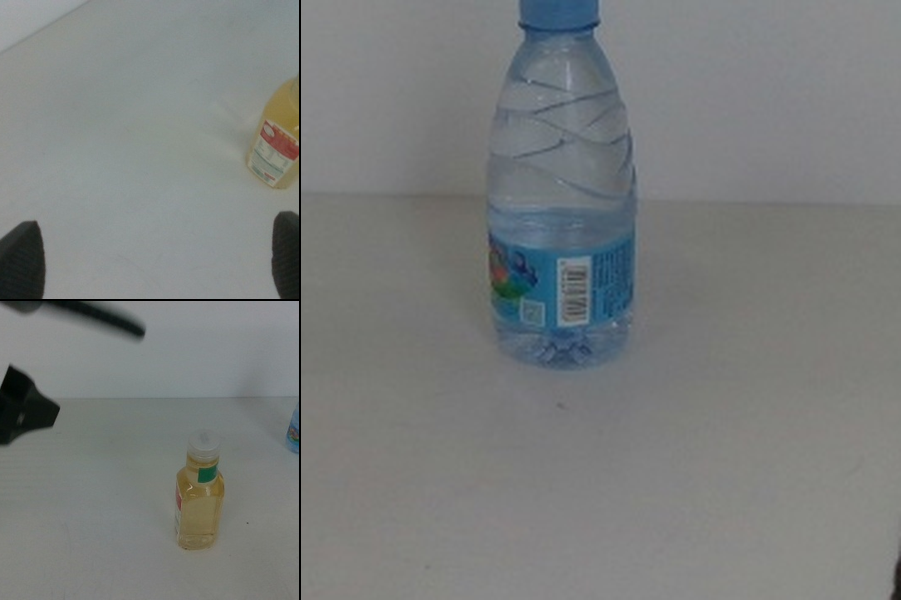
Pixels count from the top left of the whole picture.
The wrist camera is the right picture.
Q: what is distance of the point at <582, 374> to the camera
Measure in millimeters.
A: I'd say 496 millimeters.
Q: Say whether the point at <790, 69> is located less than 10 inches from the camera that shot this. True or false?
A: False
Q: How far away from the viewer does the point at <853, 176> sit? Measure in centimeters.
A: Somewhere near 65.8 centimeters.
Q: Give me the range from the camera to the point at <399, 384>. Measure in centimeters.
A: 48.5 centimeters, roughly.
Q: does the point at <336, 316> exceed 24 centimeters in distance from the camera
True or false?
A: True
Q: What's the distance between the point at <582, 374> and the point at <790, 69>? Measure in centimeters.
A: They're about 23.6 centimeters apart.
